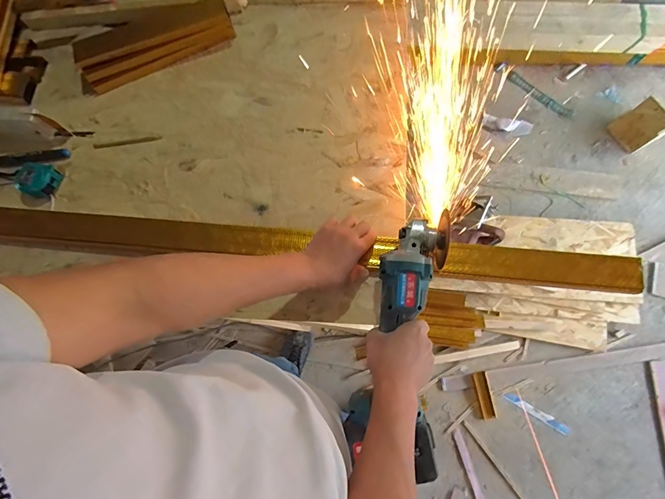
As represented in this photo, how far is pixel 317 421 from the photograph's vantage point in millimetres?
319

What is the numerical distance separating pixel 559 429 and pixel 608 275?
999 millimetres

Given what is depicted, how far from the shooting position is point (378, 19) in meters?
0.68

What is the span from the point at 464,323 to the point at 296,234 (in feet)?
3.06

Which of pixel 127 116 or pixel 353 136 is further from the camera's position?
pixel 127 116

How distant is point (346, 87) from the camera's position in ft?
2.12

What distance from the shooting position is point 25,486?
0.490ft

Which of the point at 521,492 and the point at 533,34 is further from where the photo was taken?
the point at 533,34

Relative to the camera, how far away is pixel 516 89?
1547 millimetres

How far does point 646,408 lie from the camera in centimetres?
123.1

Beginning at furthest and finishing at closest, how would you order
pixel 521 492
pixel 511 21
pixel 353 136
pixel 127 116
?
1. pixel 511 21
2. pixel 521 492
3. pixel 127 116
4. pixel 353 136

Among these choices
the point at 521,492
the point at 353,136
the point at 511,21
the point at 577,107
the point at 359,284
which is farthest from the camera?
the point at 577,107

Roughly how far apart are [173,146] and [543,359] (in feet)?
4.50

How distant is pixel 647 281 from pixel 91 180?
1817 mm

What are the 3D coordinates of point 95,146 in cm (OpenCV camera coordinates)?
(-46.2, -20.0, 67.2)

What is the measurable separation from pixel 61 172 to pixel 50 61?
0.28 meters

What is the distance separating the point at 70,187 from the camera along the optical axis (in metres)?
0.66

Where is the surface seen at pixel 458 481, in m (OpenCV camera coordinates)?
(0.437, 0.807, 1.197)

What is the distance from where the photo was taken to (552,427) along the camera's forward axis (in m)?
1.22

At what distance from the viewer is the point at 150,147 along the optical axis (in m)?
0.65

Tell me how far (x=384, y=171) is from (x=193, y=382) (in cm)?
44.8

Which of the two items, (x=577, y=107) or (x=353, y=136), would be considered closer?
(x=353, y=136)

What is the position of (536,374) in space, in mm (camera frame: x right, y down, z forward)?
(746, 456, 1258)
